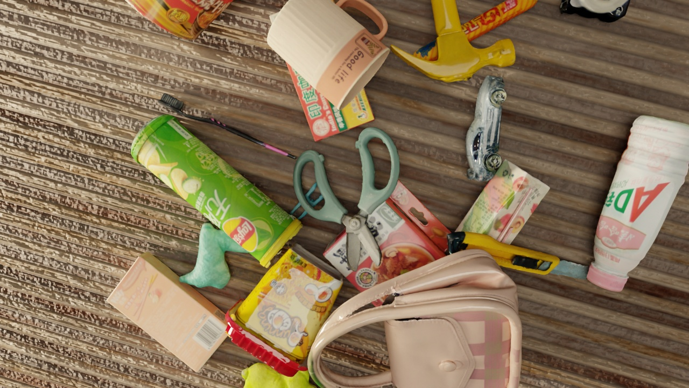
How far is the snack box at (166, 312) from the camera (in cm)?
66.4
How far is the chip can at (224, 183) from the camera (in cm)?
60.4
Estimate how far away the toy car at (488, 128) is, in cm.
56.6
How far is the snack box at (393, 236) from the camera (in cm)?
60.6
